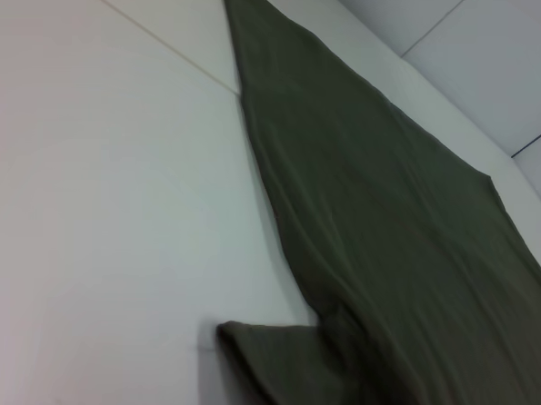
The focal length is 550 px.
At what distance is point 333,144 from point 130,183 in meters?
0.246

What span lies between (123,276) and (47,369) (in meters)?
0.051

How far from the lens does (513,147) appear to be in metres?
1.216

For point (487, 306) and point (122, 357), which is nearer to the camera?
point (122, 357)

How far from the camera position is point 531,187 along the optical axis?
1160 millimetres

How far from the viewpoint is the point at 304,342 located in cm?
26.5

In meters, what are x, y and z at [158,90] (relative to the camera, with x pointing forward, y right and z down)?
(0.322, -0.065, -0.065)

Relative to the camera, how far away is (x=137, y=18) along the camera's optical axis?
36.0 centimetres

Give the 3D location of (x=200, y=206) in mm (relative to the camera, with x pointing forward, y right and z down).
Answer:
(278, -35, 2)

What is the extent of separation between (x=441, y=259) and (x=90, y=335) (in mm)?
347

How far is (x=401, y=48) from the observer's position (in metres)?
1.028

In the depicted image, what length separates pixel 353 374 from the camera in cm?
27.3

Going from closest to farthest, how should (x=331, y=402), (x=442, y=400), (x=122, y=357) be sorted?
(x=122, y=357), (x=331, y=402), (x=442, y=400)

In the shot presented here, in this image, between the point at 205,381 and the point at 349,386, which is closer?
the point at 205,381

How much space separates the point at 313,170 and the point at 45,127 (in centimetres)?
20.8

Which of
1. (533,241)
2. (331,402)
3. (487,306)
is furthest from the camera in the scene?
(533,241)

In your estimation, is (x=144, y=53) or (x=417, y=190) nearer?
(x=144, y=53)

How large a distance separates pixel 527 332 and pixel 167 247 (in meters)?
0.393

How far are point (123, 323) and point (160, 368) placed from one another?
0.068 ft

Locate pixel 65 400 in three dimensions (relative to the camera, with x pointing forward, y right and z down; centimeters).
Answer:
(16.5, -6.1, 5.9)

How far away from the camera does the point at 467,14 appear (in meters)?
0.995

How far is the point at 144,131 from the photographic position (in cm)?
28.5

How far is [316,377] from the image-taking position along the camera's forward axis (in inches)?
10.03
